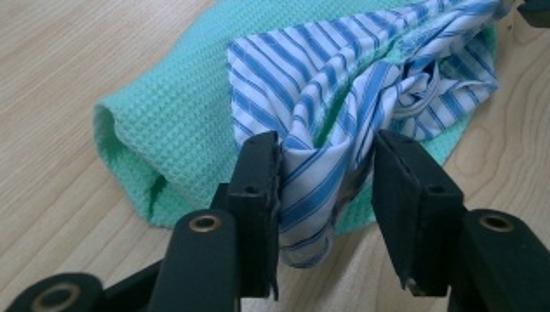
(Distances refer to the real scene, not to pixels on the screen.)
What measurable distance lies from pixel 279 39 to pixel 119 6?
0.103 m

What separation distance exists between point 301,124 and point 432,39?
64mm

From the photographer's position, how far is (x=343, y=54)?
134 millimetres

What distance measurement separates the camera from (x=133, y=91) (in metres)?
0.134

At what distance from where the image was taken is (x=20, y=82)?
7.13 inches

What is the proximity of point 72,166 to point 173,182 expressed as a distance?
0.058 meters

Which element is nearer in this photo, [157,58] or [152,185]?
[152,185]

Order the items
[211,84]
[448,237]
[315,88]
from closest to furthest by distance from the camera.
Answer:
[448,237], [315,88], [211,84]

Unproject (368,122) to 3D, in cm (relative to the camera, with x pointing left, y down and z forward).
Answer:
(-2.6, -0.9, 10.4)

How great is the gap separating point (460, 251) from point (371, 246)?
6.8cm

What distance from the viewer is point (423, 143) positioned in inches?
5.93

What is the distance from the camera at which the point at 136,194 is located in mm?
145

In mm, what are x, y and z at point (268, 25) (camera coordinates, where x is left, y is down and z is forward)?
(3, -56, 161)

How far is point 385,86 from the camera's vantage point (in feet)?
0.368

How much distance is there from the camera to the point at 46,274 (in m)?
0.140

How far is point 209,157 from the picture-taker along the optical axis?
0.132m

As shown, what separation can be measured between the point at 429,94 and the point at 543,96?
0.220 ft

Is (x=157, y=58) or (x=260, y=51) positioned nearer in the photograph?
(x=260, y=51)

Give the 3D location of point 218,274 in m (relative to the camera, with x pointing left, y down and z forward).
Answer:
(0.009, 0.018, 0.060)

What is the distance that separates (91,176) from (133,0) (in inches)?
4.01

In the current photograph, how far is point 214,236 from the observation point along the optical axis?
68 mm

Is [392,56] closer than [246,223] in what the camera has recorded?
No

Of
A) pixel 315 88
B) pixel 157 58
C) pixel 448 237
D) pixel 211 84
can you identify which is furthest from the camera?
pixel 157 58
